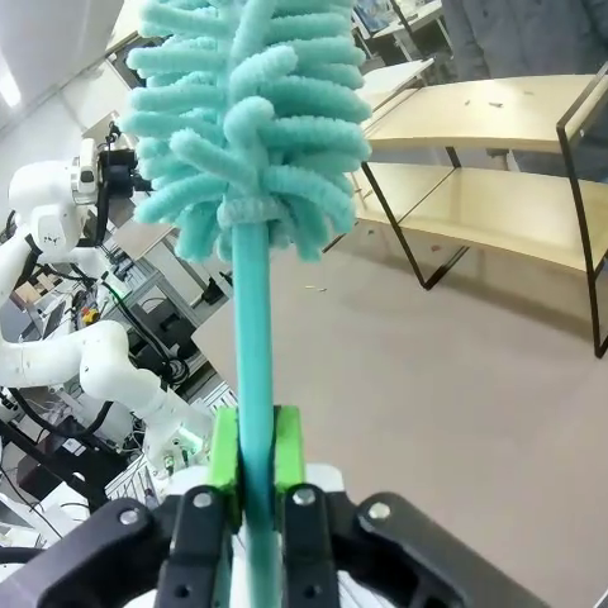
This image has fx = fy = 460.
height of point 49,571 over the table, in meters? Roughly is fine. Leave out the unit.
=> 0.52
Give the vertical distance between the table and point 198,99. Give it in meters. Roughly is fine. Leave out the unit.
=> 0.56
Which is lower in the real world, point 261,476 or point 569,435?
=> point 569,435
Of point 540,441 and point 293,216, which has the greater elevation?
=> point 293,216
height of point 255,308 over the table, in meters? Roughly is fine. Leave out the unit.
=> 0.51
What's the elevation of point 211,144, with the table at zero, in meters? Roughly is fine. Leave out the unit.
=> 0.55
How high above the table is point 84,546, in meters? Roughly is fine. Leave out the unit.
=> 0.52
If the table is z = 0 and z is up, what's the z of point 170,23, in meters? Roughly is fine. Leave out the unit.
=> 0.59
